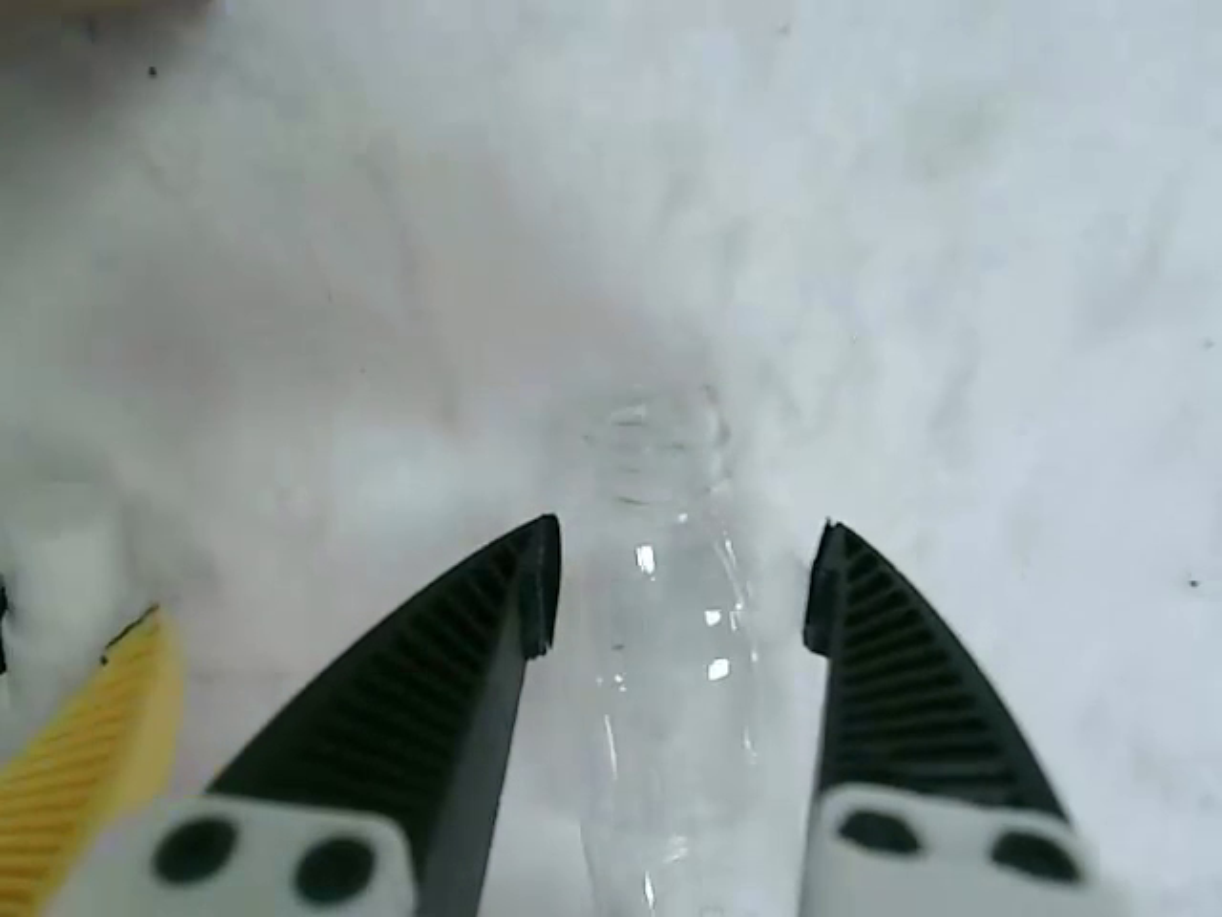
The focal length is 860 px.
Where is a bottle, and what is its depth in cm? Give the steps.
Position in the image: (663, 597)
Opposite edges: (581, 658), (755, 651)
Size in the image = sqrt((755 - 581)**2 + (658 - 651)**2) = 174 px
True size ~ 3.2 cm
Depth = focal length * true size / size in the image = 860 * 3.2 / 174 = 15.8 cm
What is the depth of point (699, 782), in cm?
17.1
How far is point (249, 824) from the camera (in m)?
0.076
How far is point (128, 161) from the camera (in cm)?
12.5
